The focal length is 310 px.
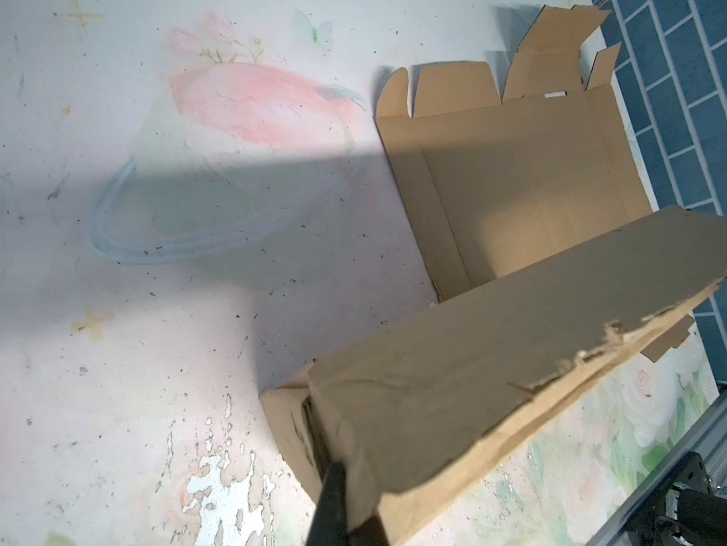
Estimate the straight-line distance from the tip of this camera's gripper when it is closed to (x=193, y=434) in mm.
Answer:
175

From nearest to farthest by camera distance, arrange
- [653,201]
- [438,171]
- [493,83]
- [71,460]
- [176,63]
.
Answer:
[71,460]
[176,63]
[438,171]
[493,83]
[653,201]

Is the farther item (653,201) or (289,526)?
(653,201)

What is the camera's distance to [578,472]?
376 millimetres

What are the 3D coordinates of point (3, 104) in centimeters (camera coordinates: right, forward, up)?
(-24.5, 20.1, 10.8)

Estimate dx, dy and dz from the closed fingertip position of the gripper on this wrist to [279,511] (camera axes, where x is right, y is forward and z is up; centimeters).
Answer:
(-5.9, 13.2, -11.5)

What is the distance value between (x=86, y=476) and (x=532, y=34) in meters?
0.64

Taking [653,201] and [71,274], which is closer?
[71,274]

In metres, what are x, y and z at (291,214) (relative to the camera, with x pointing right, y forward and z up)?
(-0.067, 0.276, 0.048)

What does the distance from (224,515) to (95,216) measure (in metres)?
0.22

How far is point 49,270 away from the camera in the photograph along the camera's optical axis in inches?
7.53

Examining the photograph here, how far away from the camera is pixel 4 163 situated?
19.4cm

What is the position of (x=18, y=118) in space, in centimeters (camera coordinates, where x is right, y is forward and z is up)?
(-23.7, 20.3, 10.0)

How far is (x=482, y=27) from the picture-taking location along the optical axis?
0.46 m

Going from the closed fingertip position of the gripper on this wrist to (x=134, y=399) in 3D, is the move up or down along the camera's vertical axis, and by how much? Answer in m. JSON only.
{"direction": "down", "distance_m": 0.024}

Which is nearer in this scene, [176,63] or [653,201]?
[176,63]

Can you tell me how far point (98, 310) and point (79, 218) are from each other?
63 mm

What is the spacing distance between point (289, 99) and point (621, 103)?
62.4 cm

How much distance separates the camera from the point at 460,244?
35.6 cm

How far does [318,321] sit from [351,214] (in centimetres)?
10.4

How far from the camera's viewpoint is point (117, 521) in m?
0.18

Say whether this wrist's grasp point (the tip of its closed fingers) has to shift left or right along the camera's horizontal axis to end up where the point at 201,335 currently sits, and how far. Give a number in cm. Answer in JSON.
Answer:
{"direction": "left", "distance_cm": 11.8}

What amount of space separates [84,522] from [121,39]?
32.9 centimetres

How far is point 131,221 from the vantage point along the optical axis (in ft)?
0.72

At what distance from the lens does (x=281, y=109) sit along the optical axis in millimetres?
294

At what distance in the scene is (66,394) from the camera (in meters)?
0.18

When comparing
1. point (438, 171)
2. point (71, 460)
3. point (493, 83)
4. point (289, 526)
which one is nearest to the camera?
point (71, 460)
